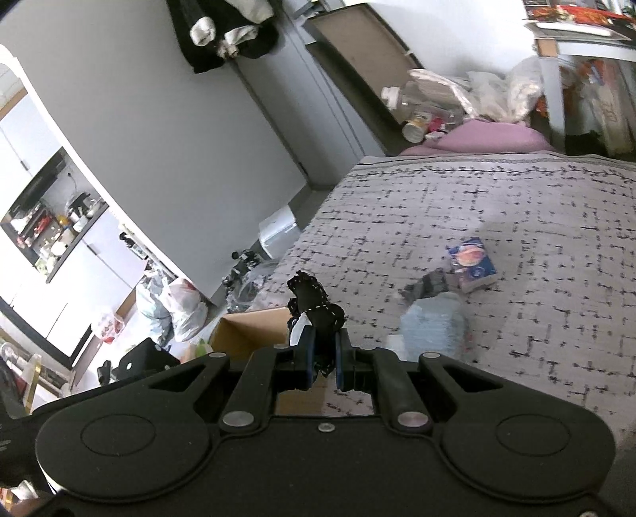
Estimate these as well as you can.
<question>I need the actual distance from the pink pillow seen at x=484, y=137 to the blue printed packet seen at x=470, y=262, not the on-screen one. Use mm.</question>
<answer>357 mm</answer>
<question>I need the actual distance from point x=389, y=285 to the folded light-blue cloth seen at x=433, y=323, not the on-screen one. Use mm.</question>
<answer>168 mm</answer>
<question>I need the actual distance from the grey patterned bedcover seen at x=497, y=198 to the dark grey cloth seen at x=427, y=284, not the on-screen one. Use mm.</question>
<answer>207 mm</answer>
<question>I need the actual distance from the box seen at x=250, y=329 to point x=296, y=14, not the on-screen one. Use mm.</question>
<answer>1152 mm</answer>
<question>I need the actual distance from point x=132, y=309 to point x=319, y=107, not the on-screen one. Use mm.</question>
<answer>2019 mm</answer>
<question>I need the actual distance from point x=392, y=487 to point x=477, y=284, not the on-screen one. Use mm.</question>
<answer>346 mm</answer>
